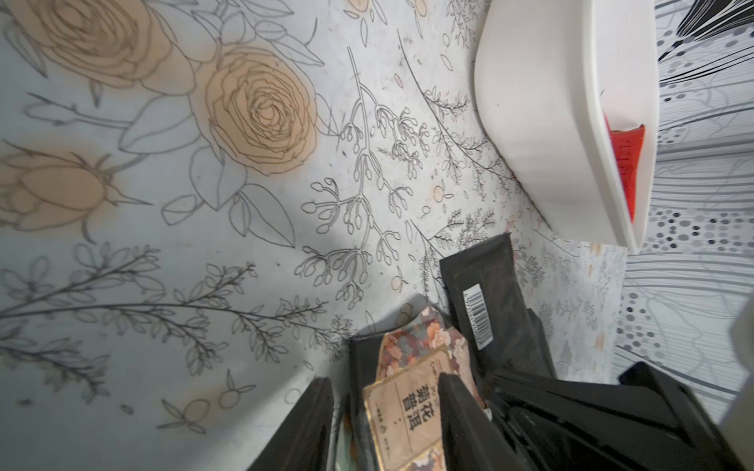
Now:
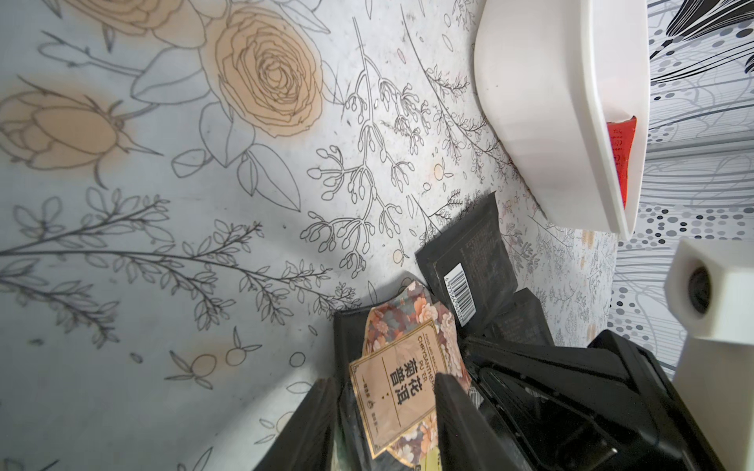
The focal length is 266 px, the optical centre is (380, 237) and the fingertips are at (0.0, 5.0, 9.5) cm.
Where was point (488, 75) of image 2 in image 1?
[488, 93]
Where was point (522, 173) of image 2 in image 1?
[526, 188]
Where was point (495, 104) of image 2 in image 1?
[496, 123]
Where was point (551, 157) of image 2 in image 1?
[556, 174]
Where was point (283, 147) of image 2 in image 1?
[276, 184]
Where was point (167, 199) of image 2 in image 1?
[157, 248]
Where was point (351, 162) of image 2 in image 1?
[347, 193]
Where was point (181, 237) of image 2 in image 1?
[171, 285]
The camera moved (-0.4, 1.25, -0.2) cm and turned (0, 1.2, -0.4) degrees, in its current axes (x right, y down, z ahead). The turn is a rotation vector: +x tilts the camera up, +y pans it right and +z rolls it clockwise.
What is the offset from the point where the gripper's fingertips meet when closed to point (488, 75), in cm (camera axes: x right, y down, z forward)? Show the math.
Match in image 1: (488, 93)
Lens distortion: small, but non-square pixels can throw off triangulation
Depth: about 16.0 cm
Right of the camera: about 6.5 cm
Down from the camera: about -9.2 cm
Offset = (right, down, depth) - fingertips = (6.5, -9.2, 16.0) - (0.0, 5.0, 9.5) = (6.5, -14.2, 6.5) cm
Between the fingers? no
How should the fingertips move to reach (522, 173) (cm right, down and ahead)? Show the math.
Match in image 1: (526, 188)
Lens distortion: small, but non-square pixels can throw off triangulation
Depth: about 21.9 cm
Right of the camera: about 11.7 cm
Down from the camera: about -4.9 cm
Offset = (right, down, depth) - fingertips = (11.7, -4.9, 21.9) - (0.0, 5.0, 9.5) = (11.7, -9.9, 12.4) cm
Between the fingers? no
